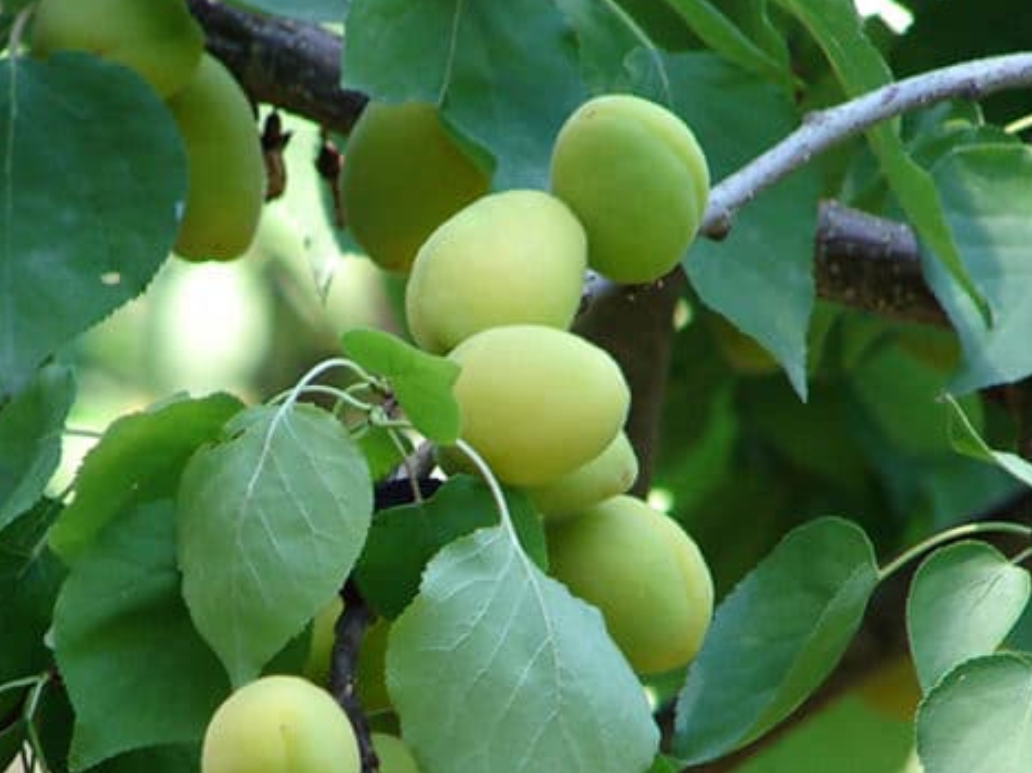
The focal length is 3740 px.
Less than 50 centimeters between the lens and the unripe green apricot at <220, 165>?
No.
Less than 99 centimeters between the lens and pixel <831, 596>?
Yes.
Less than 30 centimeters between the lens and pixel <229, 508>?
No.
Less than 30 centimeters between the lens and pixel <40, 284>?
No.
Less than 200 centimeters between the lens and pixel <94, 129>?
Yes.
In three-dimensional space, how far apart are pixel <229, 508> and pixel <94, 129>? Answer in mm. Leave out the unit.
166
